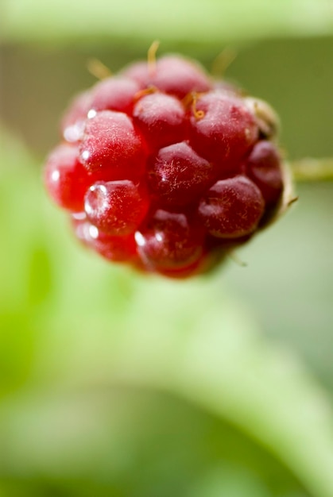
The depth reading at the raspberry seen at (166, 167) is 0.061 m.
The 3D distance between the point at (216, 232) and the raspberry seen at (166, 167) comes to 0.005 m.
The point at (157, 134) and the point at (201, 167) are 0.003 m apart.
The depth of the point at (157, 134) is 0.061 m.
